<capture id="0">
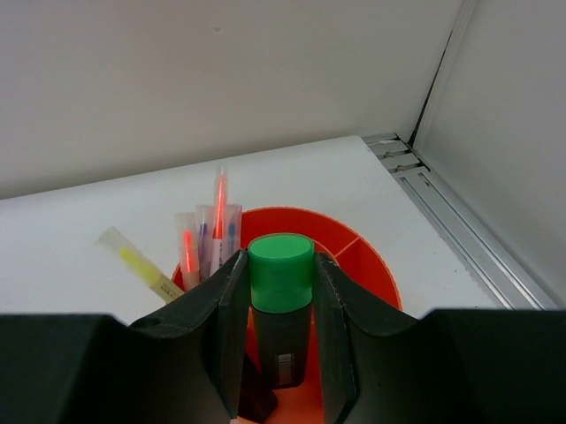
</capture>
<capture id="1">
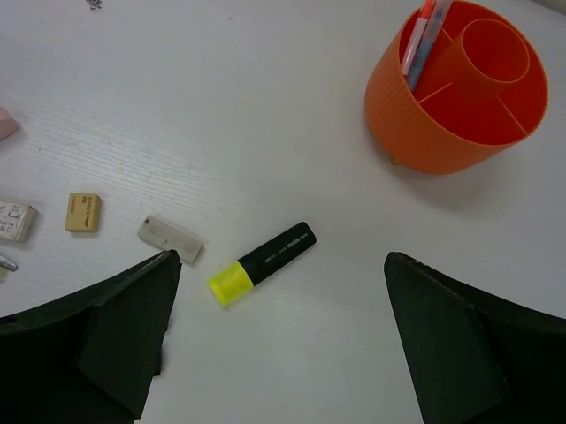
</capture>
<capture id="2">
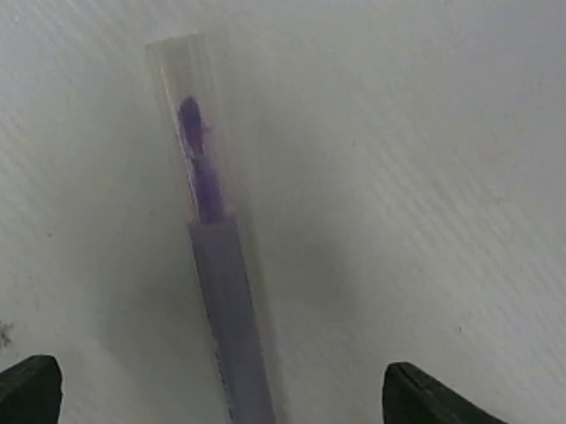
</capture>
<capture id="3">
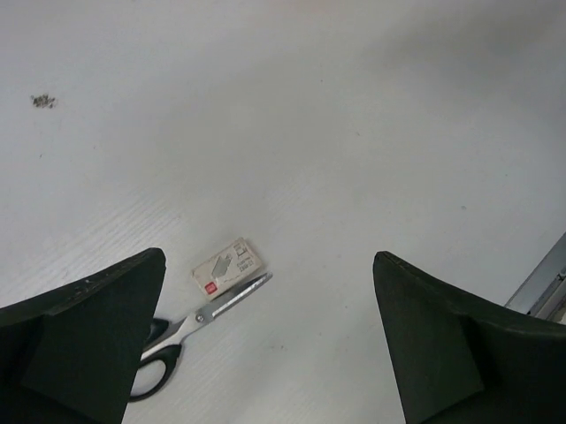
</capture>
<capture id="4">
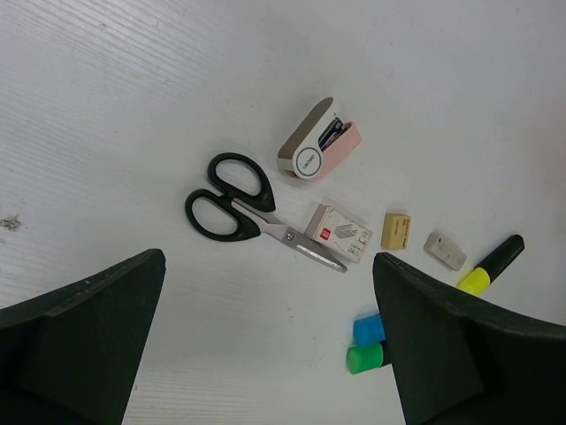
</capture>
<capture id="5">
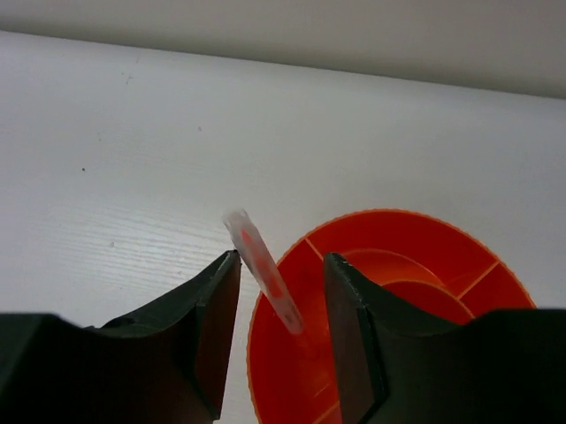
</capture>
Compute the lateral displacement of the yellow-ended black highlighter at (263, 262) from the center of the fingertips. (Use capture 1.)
left: 1.5 centimetres
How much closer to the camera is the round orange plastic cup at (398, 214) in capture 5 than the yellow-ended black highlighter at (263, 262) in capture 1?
10.6 centimetres
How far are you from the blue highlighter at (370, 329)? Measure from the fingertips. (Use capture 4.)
21.5 centimetres
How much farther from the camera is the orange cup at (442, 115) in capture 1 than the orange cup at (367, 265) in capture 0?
7.2 centimetres
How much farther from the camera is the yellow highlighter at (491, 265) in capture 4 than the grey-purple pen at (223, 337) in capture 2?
22.3 centimetres
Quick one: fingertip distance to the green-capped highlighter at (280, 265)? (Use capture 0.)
2.0 centimetres
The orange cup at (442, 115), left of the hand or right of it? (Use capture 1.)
right
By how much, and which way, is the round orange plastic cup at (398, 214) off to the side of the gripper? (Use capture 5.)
right: 6.7 centimetres
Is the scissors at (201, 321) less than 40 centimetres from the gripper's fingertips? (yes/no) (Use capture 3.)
yes
